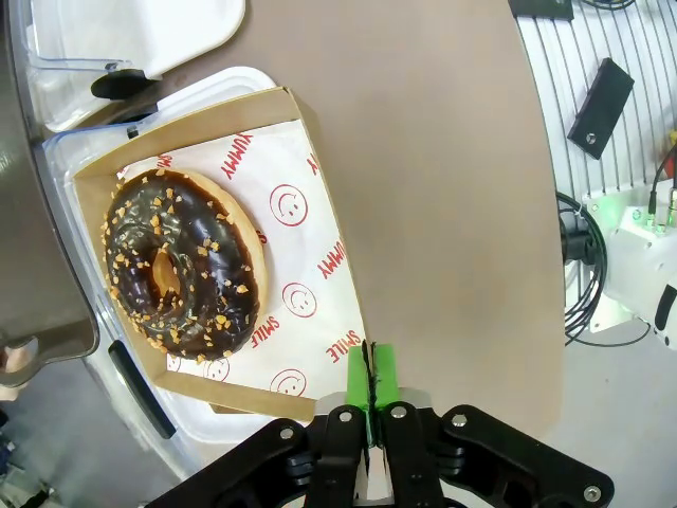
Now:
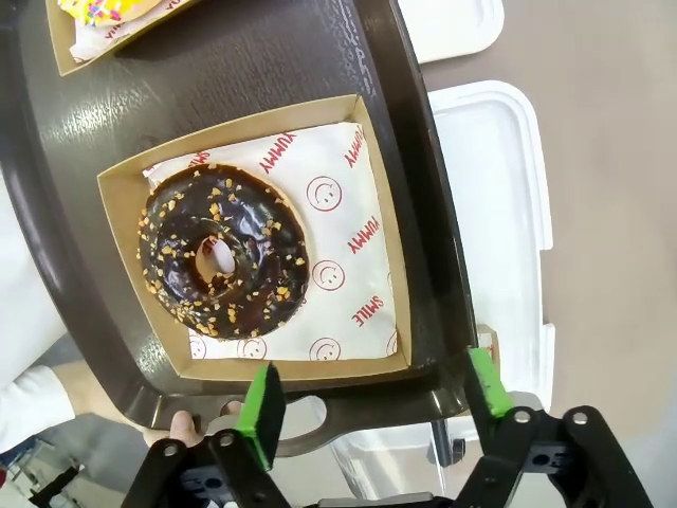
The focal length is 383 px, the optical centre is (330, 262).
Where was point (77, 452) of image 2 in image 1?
[46, 476]
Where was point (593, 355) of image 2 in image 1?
[449, 353]
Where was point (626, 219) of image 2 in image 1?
[456, 185]
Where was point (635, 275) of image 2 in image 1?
[486, 254]
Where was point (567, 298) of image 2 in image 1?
[388, 285]
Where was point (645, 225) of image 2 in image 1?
[489, 190]
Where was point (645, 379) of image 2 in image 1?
[541, 381]
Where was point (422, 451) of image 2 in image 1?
hidden
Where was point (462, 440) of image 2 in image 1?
hidden
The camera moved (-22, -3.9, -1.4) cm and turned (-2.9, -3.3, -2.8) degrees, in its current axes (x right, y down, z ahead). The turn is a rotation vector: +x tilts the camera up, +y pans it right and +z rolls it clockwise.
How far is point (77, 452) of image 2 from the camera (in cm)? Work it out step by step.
Same point in image 1: (46, 476)
Lens distortion: too large to triangulate
Estimated depth: about 243.6 cm
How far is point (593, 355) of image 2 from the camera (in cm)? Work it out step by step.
Same point in image 1: (449, 353)
Lens distortion: too large to triangulate
Estimated depth: about 46.2 cm
